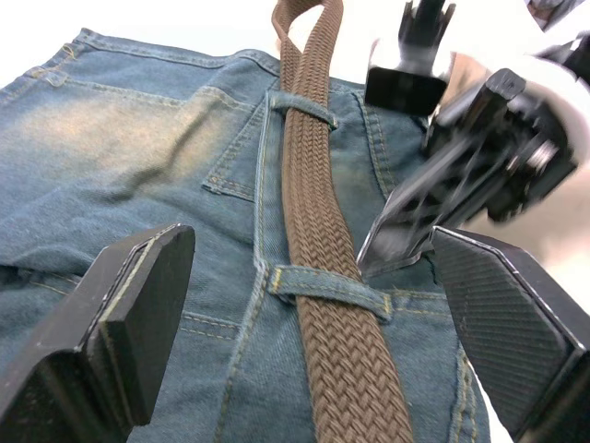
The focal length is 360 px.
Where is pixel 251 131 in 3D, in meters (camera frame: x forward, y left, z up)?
(0.251, 0.029, 0.062)

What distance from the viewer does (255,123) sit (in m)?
0.257

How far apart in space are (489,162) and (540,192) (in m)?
0.024

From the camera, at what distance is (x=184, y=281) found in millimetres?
94

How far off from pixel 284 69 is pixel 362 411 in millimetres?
234

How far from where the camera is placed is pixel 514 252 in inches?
2.94

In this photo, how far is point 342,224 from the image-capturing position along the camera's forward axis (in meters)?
0.177

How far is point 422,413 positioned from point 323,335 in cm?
4.9

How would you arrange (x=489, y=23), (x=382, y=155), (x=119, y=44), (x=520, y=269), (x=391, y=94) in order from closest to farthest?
(x=520, y=269) → (x=391, y=94) → (x=382, y=155) → (x=119, y=44) → (x=489, y=23)

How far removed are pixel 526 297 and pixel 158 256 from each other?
0.229 feet

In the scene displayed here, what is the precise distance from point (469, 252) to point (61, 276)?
0.541 ft

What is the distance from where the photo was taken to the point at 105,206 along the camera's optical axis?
0.196 metres

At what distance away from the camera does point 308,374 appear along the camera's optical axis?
0.134m

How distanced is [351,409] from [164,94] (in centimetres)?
24.9

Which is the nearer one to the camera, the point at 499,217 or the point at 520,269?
the point at 520,269

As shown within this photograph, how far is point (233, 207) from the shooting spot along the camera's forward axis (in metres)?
0.206

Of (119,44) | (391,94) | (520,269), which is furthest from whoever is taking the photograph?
(119,44)

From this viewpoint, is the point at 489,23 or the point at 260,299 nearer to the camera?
the point at 260,299

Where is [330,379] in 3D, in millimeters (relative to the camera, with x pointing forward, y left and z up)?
(127, -13, -56)

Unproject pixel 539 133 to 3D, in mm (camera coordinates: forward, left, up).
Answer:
(143, -98, 35)

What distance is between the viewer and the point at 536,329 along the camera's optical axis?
0.062m

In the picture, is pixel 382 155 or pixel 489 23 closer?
pixel 382 155

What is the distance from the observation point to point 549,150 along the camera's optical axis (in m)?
0.143
